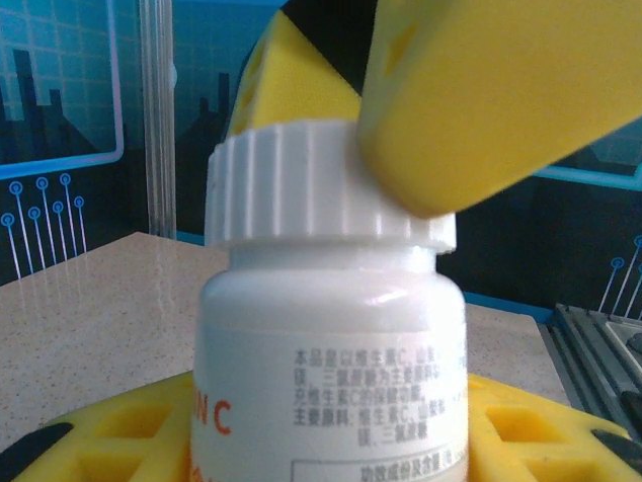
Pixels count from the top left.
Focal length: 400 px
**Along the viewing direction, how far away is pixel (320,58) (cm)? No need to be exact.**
Approximately 11 cm.

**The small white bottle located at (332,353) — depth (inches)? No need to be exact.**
Approximately 2 in.

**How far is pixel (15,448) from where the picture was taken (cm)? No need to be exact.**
Approximately 6 cm.

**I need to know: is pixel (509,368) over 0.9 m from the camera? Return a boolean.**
False

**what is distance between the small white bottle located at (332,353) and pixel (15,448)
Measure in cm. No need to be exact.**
Approximately 5 cm.

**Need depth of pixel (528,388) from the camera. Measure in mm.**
Approximately 428 mm.

